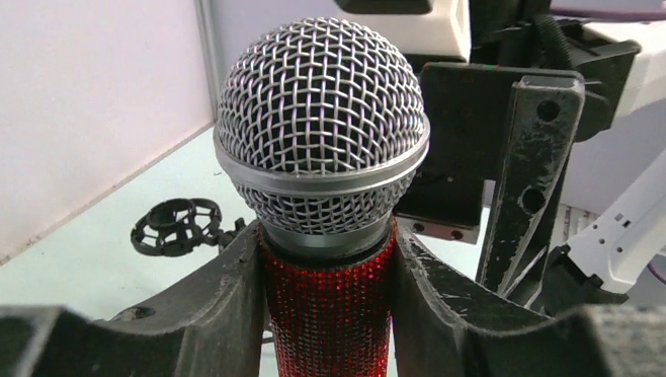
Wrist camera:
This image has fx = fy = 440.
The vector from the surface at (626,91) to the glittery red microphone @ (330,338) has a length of 26.5 cm.
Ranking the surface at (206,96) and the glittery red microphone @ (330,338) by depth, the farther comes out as the surface at (206,96).
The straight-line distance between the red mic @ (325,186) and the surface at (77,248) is 72.9 cm.
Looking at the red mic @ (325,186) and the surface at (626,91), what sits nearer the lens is the red mic @ (325,186).
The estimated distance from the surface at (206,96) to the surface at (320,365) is 95.9 cm.
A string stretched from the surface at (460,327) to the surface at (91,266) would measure 71.6 cm.
